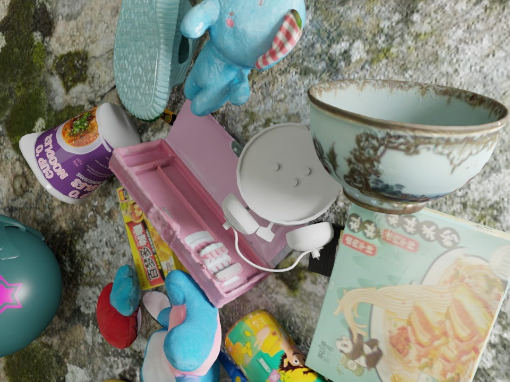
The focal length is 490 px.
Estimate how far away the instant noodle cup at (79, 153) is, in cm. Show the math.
Edges: (36, 178), (132, 120)
Real size ≈ 16.0 cm
Apparent size = √((132 - 36)² + (178 - 120)²) = 112 px
Depth = focal length × real size / apparent size = 490 × 16.0 / 112 = 70.0 cm
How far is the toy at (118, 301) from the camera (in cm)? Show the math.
Edges: (123, 265), (123, 348)
Real size ≈ 11.9 cm
Apparent size = 348 - 265 = 83 px
Depth = focal length × real size / apparent size = 490 × 11.9 / 83 = 70.3 cm
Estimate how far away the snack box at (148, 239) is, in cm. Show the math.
Edges: (120, 186), (185, 272)
Real size ≈ 15.1 cm
Apparent size = √((185 - 120)² + (272 - 186)²) = 108 px
Depth = focal length × real size / apparent size = 490 × 15.1 / 108 = 68.5 cm
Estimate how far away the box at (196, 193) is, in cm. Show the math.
Edges: (147, 141), (256, 285)
Real size ≈ 21.2 cm
Apparent size = √((256 - 147)² + (285 - 141)²) = 181 px
Depth = focal length × real size / apparent size = 490 × 21.2 / 181 = 57.4 cm
